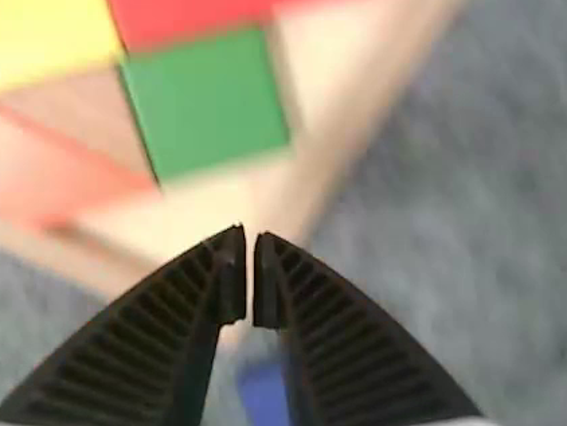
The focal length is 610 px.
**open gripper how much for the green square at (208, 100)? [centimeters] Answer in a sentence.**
For the green square at (208, 100), the width is 3.6 cm.

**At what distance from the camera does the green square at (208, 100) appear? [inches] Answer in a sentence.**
The depth of the green square at (208, 100) is 6.0 in.

